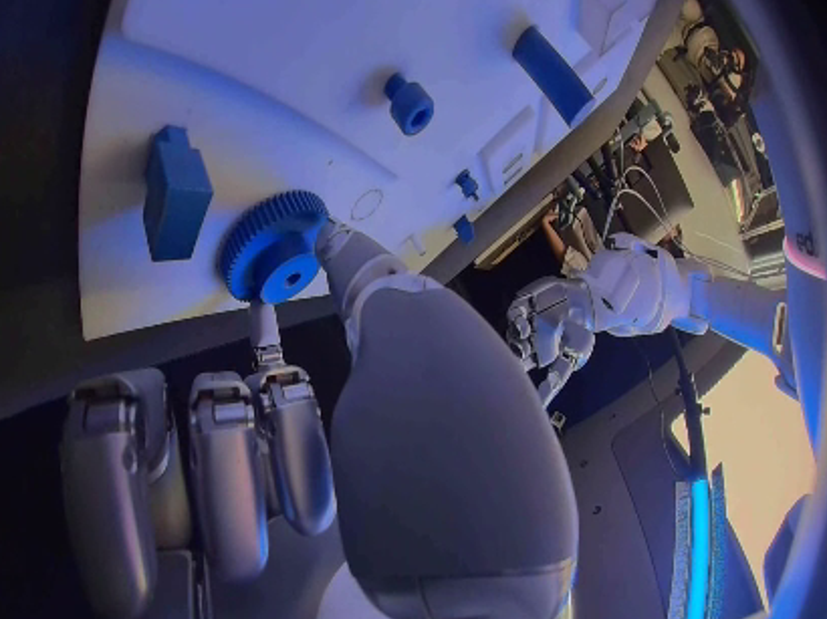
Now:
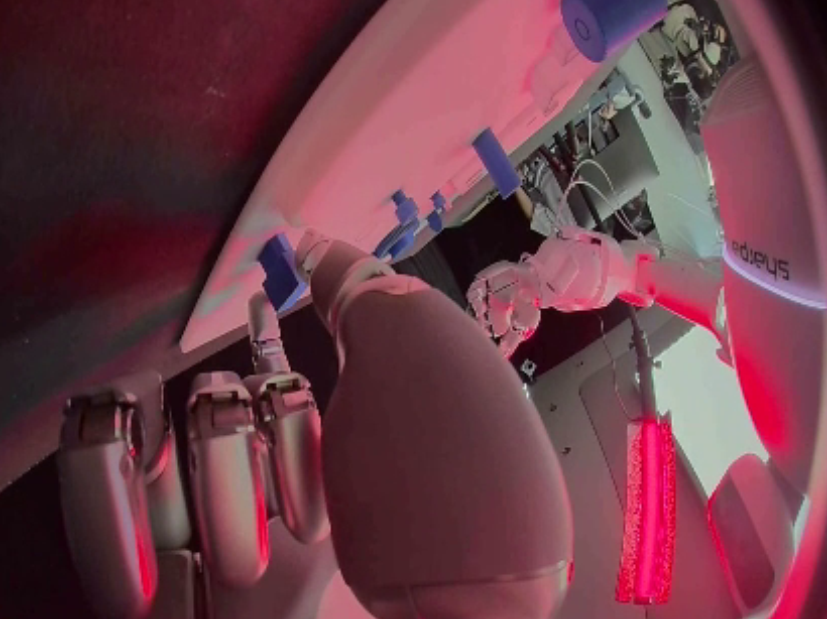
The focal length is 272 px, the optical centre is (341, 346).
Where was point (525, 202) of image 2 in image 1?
[556, 243]
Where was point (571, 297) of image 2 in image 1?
[630, 316]
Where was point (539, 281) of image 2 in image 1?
[592, 298]
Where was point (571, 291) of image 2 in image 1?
[631, 308]
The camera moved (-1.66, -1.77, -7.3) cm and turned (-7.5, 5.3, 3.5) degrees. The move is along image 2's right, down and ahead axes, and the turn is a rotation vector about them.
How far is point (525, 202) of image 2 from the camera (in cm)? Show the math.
Match in image 1: (556, 243)
Lens distortion: too large to triangulate
Depth by eye ≈ 152.7 cm
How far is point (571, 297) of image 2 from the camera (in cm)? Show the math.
Match in image 1: (630, 316)
Lens distortion: too large to triangulate
Depth by eye ≈ 30.1 cm
